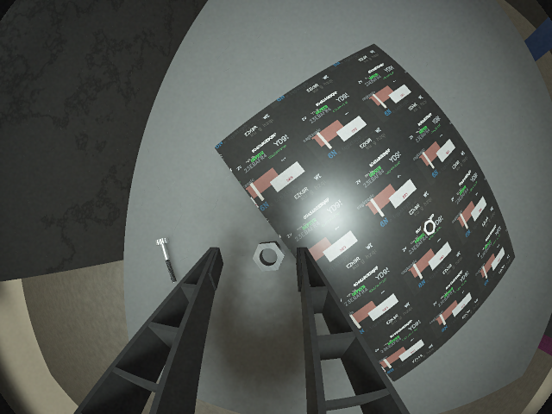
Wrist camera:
nearest to cam (the book at (373, 199)|the bolt at (166, 256)):
The book.
nearer of the spot at (83, 128) and the nut at (265, 263):
The nut at (265, 263).
camera proximity the spot at (350, 266) vs the spot at (121, 148):
The spot at (350, 266).
distance from the nut at (265, 263) to the bolt at (166, 256):
8.4 cm.
the spot at (282, 57) or the spot at (349, 244) nearer camera:
The spot at (349, 244).
the spot at (282, 57) ↔ the spot at (83, 128) distance:
50.0 cm.
sensor-to-spot at (438, 113) distance:
11.9 cm.
the spot at (492, 155) depth (from camera):
12.2 cm.
